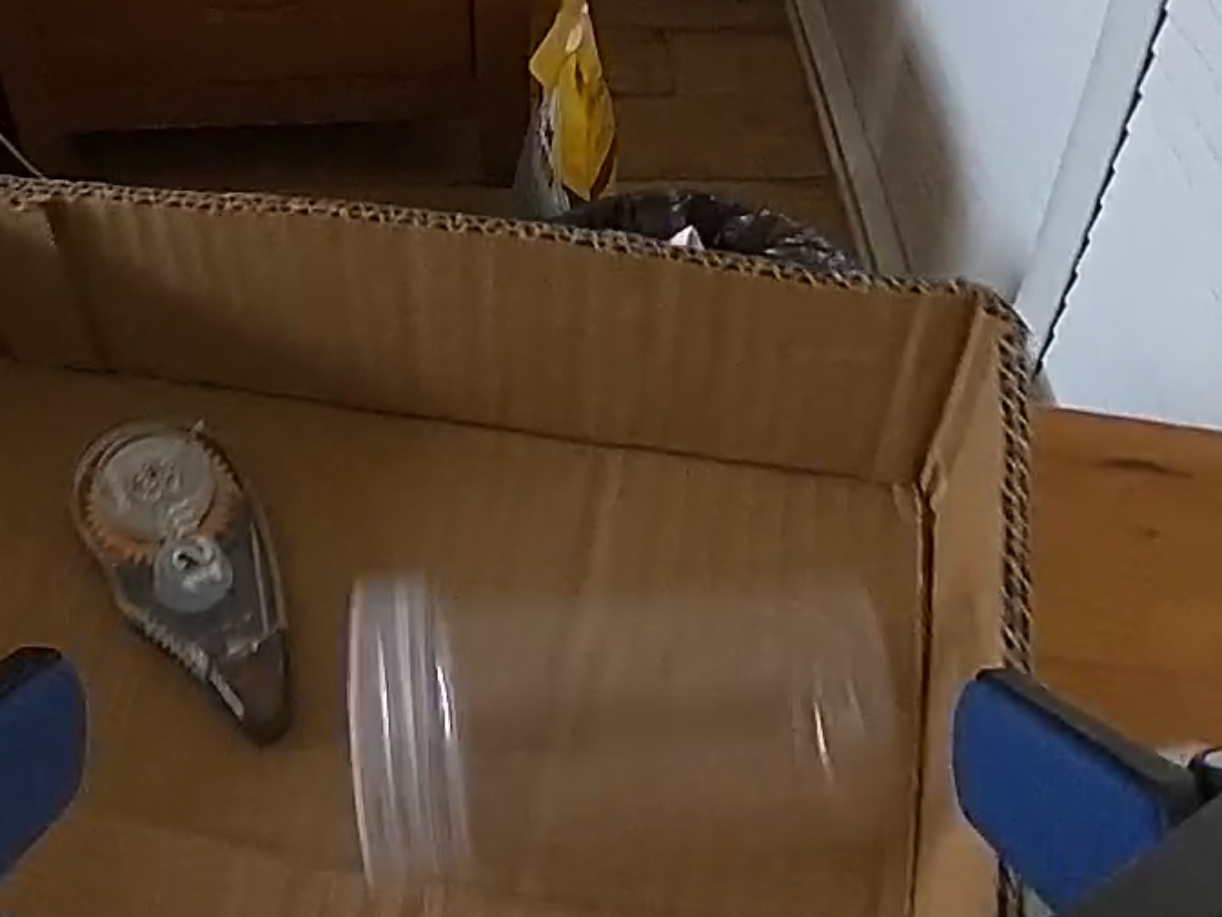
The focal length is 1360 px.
> For someone behind the camera facing the same way, is the correction tape dispenser on their left-hand side?
yes
> Would pulling the correction tape dispenser to the left bring it closer to the centre of the photo?
no
